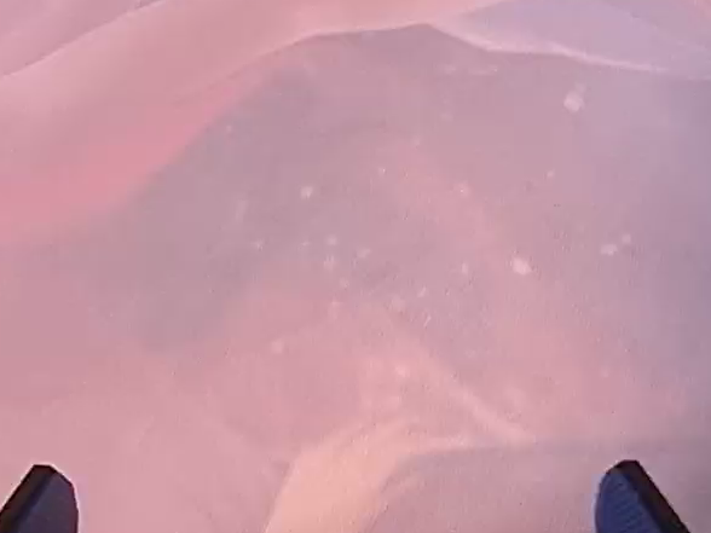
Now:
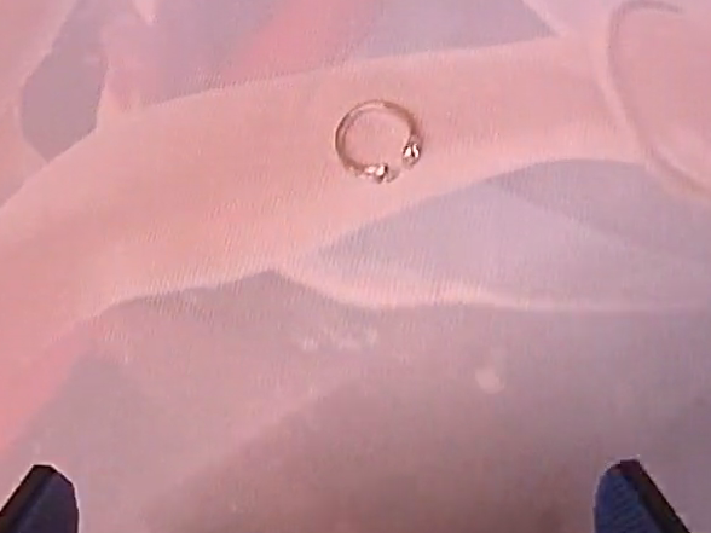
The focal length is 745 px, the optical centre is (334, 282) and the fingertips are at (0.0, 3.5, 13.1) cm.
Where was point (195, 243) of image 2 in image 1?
[371, 4]
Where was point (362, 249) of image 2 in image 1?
[490, 16]
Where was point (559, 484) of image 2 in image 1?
[617, 176]
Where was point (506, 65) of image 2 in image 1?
out of view
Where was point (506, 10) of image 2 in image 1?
out of view
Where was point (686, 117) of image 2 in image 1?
out of view
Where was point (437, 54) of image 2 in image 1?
out of view
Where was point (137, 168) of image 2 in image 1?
out of view
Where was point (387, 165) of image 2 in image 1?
out of view
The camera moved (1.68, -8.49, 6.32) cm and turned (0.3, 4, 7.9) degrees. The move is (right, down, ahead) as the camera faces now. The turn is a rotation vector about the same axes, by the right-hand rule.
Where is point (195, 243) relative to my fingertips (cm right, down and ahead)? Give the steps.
Match in image 1: (371, 4)
Lens distortion: too large to triangulate
Depth ≈ 18.2 cm
Right of the camera = (x - centre x) * depth / focal length = (195 - 334) * 18.2 / 745 = -3.4 cm
Down from the camera = (y - centre y) * depth / focal length = (243 - 282) * 18.2 / 745 = -1.0 cm
From the fingertips = (right, down, depth) - fingertips = (-3.4, -1.0, 18.2) - (0.0, 3.5, 13.1) = (-3.4, -4.5, 5.1) cm
If I closed now, would that point be between the fingertips? no
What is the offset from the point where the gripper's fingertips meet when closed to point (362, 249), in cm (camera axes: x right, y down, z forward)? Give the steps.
Match in image 1: (490, 16)
Lens distortion: too large to triangulate
Depth ≈ 17.4 cm
Right of the camera = (x - centre x) * depth / focal length = (362 - 334) * 17.4 / 745 = 0.7 cm
Down from the camera = (y - centre y) * depth / focal length = (249 - 282) * 17.4 / 745 = -0.8 cm
From the fingertips = (right, down, depth) - fingertips = (0.7, -0.8, 17.4) - (0.0, 3.5, 13.1) = (0.7, -4.3, 4.3) cm
If I closed now, would that point be between the fingertips? no
